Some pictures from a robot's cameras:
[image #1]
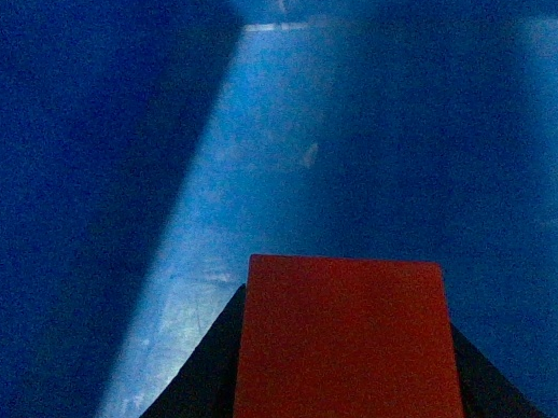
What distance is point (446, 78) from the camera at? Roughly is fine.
27 cm
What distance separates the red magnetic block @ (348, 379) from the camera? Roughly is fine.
7 cm
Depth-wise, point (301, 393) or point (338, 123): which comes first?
Point (301, 393)
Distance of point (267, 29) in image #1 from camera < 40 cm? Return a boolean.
True
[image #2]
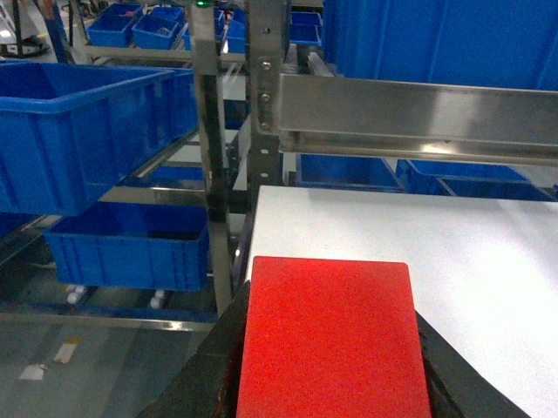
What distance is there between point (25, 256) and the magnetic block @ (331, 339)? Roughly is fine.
127 cm
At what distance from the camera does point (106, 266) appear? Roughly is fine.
96 cm
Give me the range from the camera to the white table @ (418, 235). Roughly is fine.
47 cm
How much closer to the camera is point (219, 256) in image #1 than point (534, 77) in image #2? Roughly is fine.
18 cm
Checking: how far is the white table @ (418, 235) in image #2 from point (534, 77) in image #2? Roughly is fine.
23 cm
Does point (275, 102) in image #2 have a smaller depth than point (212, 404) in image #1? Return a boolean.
False
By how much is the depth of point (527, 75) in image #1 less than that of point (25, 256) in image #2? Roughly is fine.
80 cm
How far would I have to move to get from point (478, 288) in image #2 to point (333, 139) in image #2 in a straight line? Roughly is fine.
26 cm
